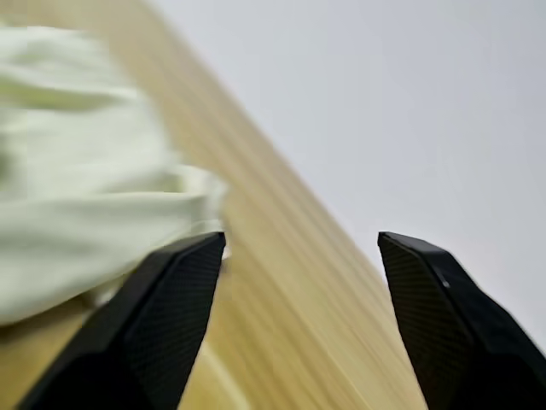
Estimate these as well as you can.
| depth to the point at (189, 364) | 7.6 cm |
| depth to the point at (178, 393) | 7.0 cm |
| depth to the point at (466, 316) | 5.5 cm |
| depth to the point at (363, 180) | 53.7 cm |
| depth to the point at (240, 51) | 56.7 cm |
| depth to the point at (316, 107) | 54.3 cm |
